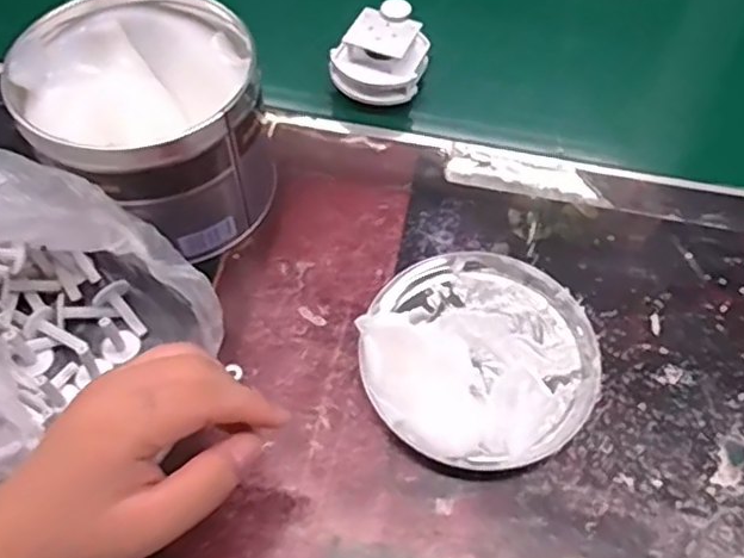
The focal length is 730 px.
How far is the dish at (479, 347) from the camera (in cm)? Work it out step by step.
Edge pixels: (358, 361), (602, 361)
Physical size ~ 13.4 cm
Apparent size = 602 - 358 = 244 px
Distance from the camera = focal length * physical size / apparent size = 730 * 13.4 / 244 = 40.1 cm
